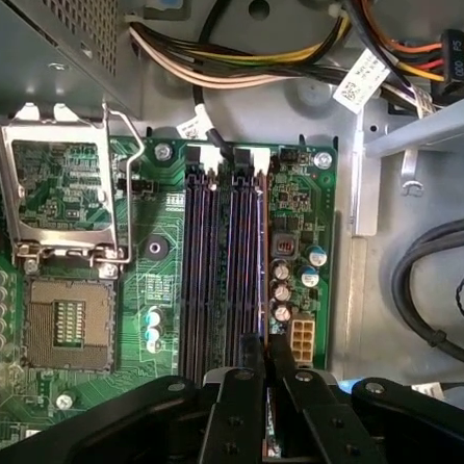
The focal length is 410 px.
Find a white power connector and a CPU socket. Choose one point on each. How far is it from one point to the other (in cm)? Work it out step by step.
White power connector: pixel (303, 341), depth ~ 18.0 cm
CPU socket: pixel (65, 324), depth ~ 18.8 cm
Difference in the image plane ~ 10.8 cm
Depth difference = 18.8 - 18.0 = 0.8 cm
Distance = sqrt(difference in the image plane**2 + depth difference**2) = sqrt(10.8**2 + 0.8**2) = 10.8 cm
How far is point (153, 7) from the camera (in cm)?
19.2
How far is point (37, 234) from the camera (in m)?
0.18
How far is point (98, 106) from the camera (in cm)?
15.9
